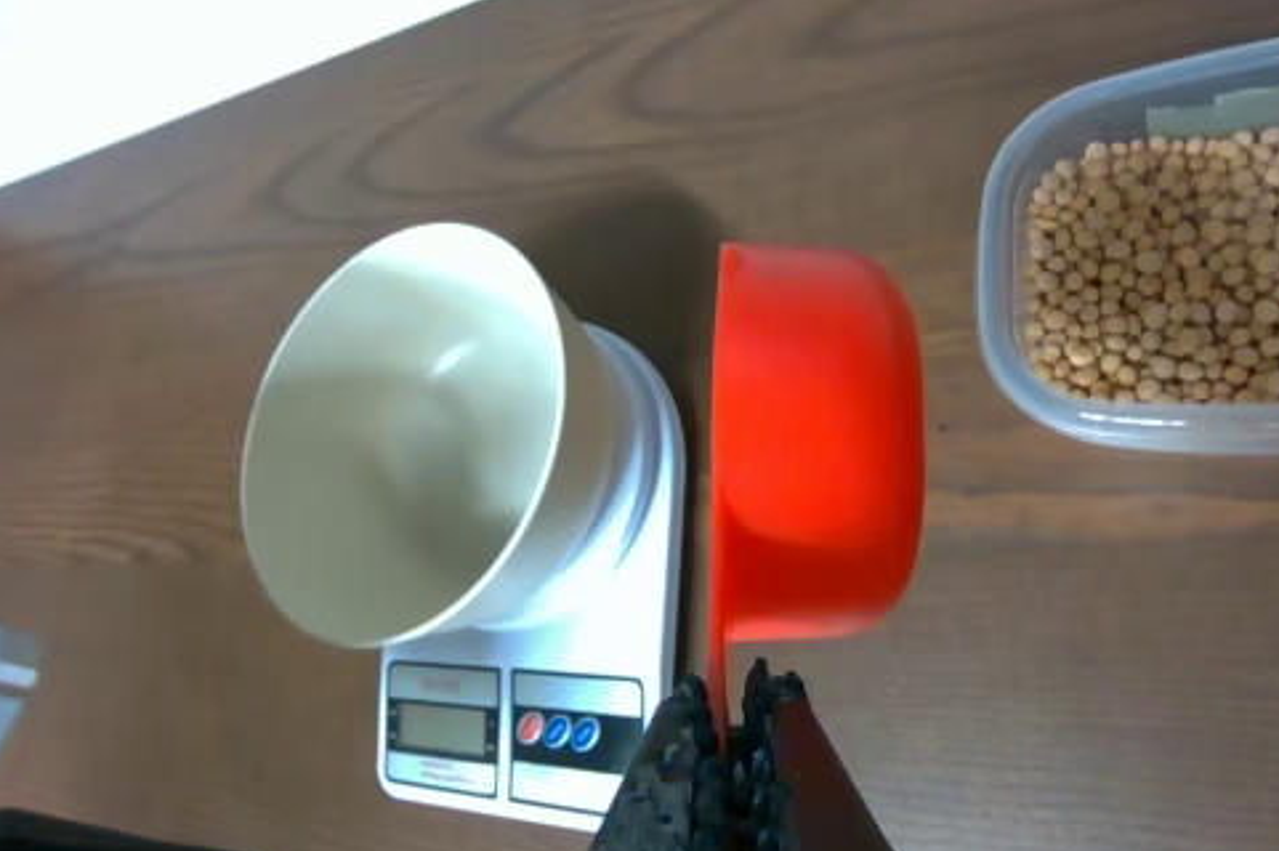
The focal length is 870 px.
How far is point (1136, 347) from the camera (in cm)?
26.1
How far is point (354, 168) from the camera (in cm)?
55.1
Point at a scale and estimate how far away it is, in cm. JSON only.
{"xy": [517, 703], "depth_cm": 37.3}
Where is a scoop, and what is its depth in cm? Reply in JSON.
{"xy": [817, 357], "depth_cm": 9.6}
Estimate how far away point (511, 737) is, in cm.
37.2
